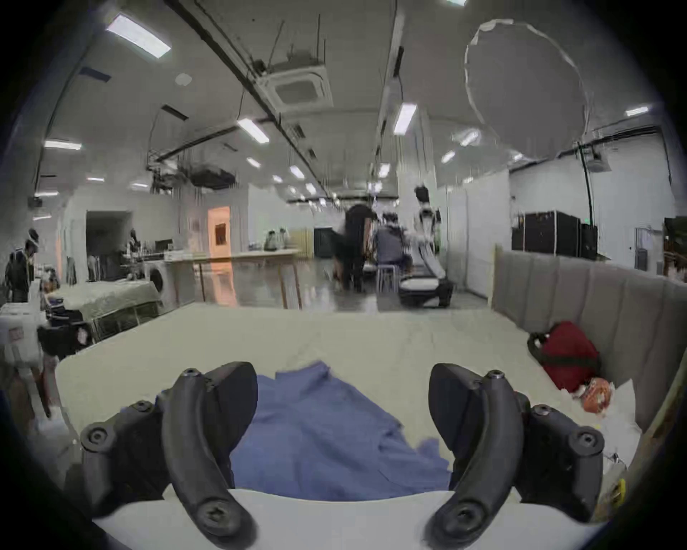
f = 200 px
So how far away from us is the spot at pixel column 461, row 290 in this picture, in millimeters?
Around 3093 millimeters.
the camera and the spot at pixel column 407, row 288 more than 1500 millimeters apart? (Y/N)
Y
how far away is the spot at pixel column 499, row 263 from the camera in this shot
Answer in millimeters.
Somewhere near 903 millimeters.
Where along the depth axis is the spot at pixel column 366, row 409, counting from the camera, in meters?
0.406 meters from the camera.
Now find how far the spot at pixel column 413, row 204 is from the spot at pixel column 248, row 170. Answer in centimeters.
The distance is about 688.5 centimeters.
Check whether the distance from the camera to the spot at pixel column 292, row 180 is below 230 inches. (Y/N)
N
